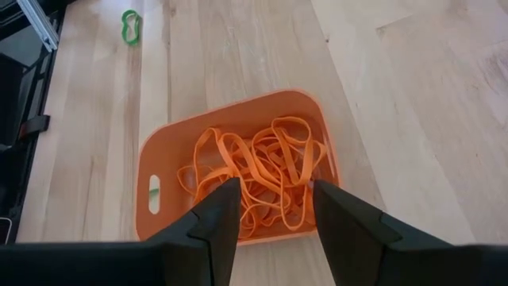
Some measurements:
Work out how the tool tip must move in its own frame to touch the orange basket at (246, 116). Measure in metres. Answer: 0.018 metres left, 0.002 metres up and 0.111 metres forward
